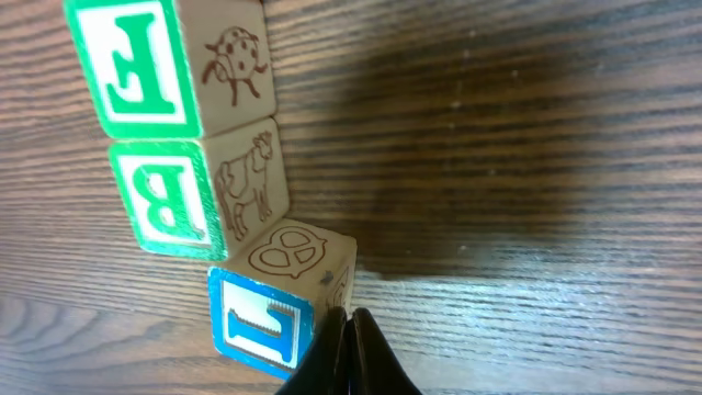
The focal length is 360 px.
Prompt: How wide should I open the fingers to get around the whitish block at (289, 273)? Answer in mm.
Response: Looks like 30 mm.

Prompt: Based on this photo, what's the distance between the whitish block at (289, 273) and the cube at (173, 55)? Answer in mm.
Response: Best guess: 54 mm.

